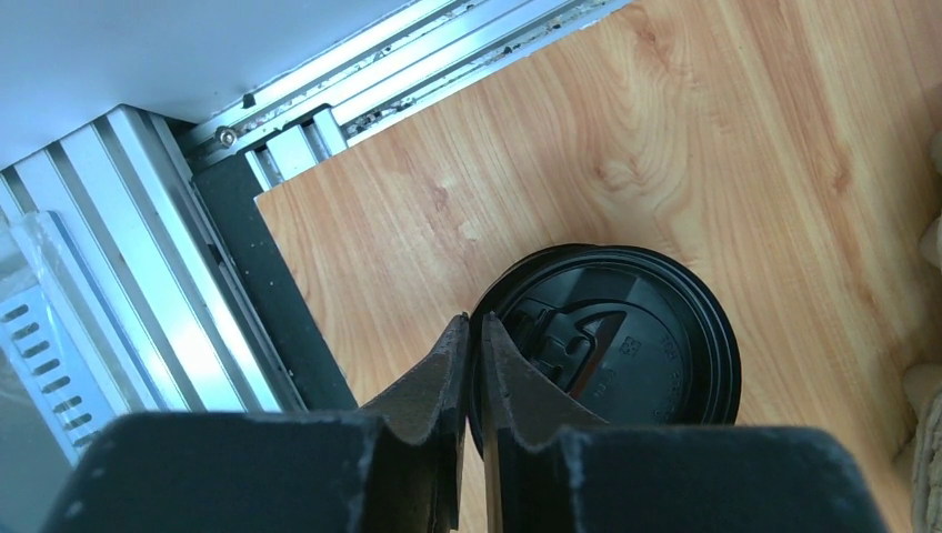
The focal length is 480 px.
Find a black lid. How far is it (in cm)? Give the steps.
Position in the image: (613, 317)
Edge pixels: (519, 262), (738, 403)
Size in pixels = √((738 − 519)² + (403 − 262)²) = 260 px
Physical size ≈ 9.3 cm
Depth = focal length × physical size ÷ size in pixels = 480 × 9.3 ÷ 260 = 17.2 cm
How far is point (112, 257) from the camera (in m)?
0.252
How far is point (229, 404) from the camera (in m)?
0.259
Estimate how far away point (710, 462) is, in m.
0.032
